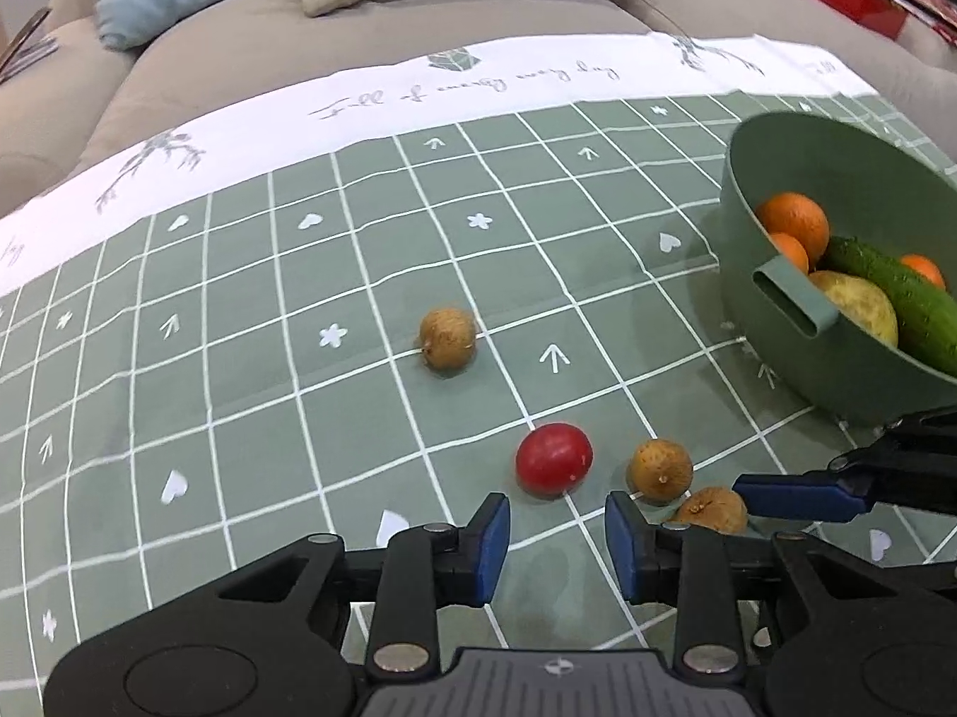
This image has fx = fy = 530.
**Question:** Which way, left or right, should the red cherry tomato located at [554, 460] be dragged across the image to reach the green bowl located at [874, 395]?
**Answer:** right

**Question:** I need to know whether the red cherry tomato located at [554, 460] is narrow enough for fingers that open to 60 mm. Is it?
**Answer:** yes

